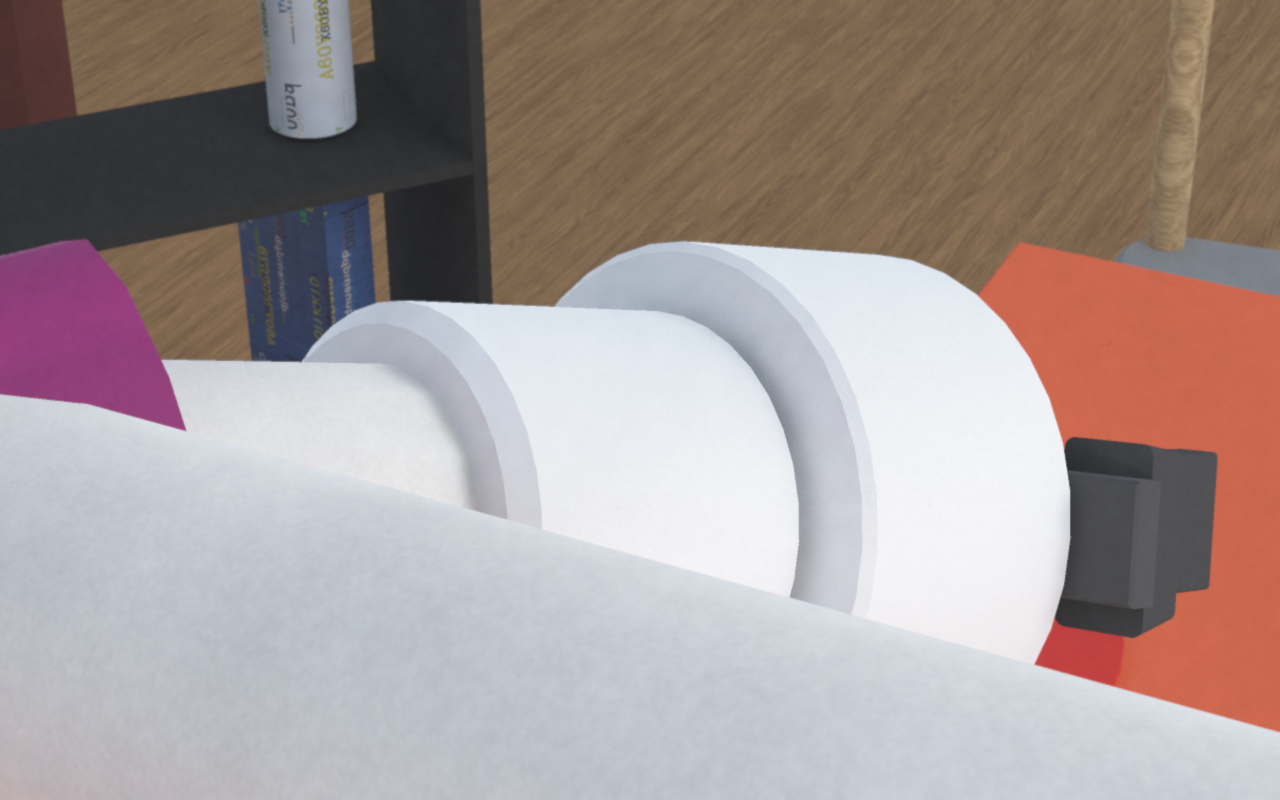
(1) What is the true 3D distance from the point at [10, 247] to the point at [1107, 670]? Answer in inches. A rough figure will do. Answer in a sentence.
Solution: The real-world distance between the point at [10, 247] and the point at [1107, 670] is approximately 34 inches.
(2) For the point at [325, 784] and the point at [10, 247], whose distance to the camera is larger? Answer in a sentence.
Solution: Of the point at [325, 784] and the point at [10, 247], the more remote from the camera is the point at [10, 247].
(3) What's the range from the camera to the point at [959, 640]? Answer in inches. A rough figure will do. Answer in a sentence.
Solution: The point at [959, 640] is at a depth of 14 inches.
